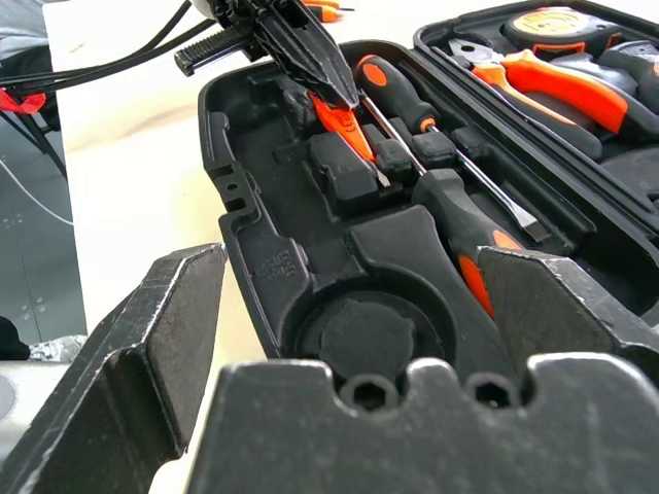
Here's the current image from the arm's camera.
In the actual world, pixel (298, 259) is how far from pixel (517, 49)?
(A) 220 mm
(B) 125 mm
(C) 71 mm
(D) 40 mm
A

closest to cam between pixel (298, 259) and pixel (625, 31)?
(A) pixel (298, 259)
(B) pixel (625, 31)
A

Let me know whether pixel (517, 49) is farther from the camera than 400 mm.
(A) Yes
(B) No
B

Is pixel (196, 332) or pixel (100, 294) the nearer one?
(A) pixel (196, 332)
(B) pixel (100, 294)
A

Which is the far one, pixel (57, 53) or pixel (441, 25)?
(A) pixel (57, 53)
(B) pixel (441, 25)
A

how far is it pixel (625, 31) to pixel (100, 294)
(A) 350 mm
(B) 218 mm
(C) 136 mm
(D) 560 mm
A

